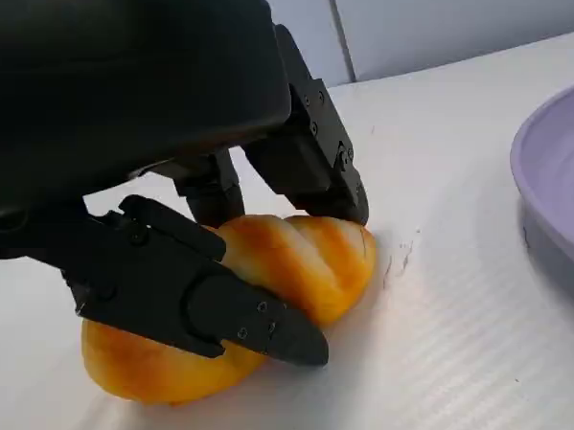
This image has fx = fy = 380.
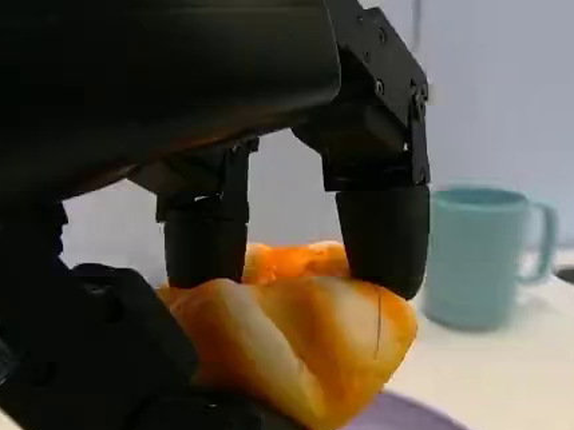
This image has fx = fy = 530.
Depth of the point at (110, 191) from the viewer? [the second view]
I'd say 0.456 metres.
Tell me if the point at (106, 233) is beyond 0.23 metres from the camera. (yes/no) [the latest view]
yes
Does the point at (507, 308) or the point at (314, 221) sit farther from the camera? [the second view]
The point at (314, 221) is further.
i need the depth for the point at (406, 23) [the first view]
Roughly 0.390 metres.
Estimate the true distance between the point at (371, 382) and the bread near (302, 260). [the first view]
Roughly 0.041 metres.
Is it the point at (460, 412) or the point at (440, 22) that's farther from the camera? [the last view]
The point at (440, 22) is the farther one.
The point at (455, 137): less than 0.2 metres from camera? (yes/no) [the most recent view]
no
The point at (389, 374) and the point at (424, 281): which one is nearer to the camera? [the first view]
Going with the point at (389, 374).
